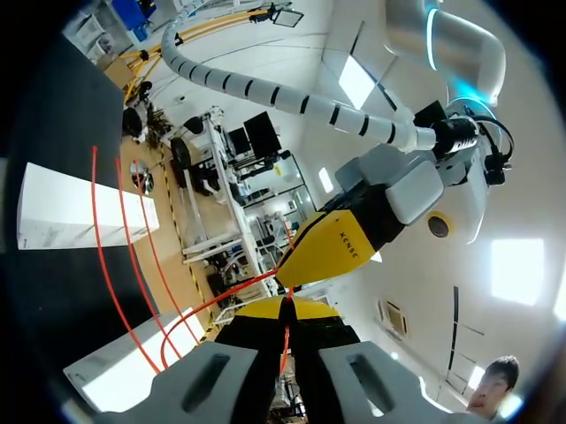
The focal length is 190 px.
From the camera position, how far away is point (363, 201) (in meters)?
0.079

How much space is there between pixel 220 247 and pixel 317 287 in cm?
353.2

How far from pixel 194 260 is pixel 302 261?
2.054m

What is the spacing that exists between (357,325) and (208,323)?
13.638 feet

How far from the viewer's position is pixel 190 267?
179.1 centimetres

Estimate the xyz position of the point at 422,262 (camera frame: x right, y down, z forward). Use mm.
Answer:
(1801, 625, 1968)

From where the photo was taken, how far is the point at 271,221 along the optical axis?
11.407 feet

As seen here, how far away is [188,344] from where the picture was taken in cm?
22.1

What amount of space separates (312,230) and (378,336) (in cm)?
566.4

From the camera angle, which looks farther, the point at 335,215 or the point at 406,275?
the point at 406,275

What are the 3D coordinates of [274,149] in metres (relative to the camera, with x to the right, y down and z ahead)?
(-0.165, -0.831, 2.226)

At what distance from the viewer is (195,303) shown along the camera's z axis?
154.8 centimetres

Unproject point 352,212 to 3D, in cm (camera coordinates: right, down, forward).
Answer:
(2.9, -0.2, 7.9)

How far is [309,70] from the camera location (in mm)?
2403

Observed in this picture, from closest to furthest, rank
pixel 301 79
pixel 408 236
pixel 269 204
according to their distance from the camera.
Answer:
pixel 408 236 < pixel 301 79 < pixel 269 204

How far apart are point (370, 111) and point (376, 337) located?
215.38 inches

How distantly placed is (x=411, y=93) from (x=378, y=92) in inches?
20.71

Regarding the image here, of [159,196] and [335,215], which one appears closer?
[335,215]

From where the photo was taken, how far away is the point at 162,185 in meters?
1.758

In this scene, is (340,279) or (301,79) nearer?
(301,79)

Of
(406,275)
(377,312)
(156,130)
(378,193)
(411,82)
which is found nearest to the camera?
(378,193)

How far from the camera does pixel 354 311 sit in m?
4.249

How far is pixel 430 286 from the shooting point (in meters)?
1.856
